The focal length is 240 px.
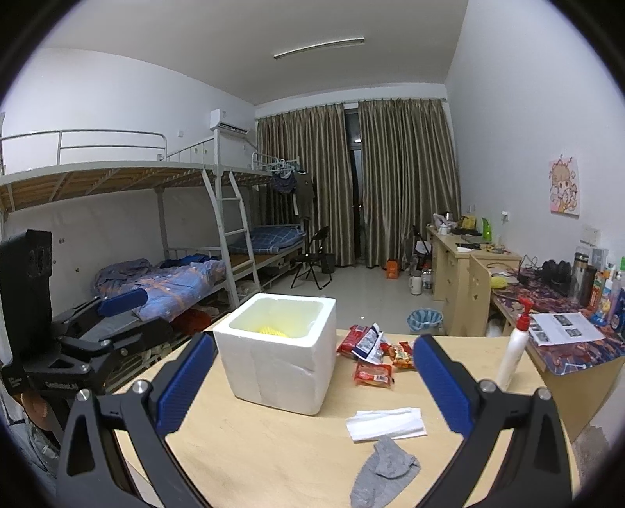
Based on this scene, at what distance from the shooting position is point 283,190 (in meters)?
2.967

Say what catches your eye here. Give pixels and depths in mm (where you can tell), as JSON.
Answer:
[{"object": "wooden table", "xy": [274, 449], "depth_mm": 292}, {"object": "white foam box", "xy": [279, 356], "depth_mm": 338}, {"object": "folded white tissue", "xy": [385, 424], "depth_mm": 316}, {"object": "grey sock", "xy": [385, 475]}, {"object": "cluttered desk", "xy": [565, 310]}, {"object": "white pump bottle", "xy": [514, 348]}]

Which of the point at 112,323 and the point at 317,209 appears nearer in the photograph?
the point at 112,323

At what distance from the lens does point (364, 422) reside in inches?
13.00

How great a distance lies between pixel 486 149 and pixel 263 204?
11.836 feet

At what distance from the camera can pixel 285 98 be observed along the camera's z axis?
353.0 cm

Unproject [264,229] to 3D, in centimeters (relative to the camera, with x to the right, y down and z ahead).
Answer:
(-78.9, -58.6, 381.8)

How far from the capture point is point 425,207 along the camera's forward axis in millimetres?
3260

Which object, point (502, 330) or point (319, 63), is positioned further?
point (319, 63)

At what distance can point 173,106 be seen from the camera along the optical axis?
2.184m

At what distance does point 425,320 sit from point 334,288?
1520 mm

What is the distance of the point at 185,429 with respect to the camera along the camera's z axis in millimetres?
311

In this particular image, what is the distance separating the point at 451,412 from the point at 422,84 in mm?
4327

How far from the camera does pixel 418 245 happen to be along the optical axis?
2.871 metres

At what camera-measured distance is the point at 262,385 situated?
368mm

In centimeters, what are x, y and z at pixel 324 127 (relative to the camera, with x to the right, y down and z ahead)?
(19.5, -225.2, 343.8)

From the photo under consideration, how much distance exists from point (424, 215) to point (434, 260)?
43.93 inches

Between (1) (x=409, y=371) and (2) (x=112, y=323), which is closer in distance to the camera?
(1) (x=409, y=371)
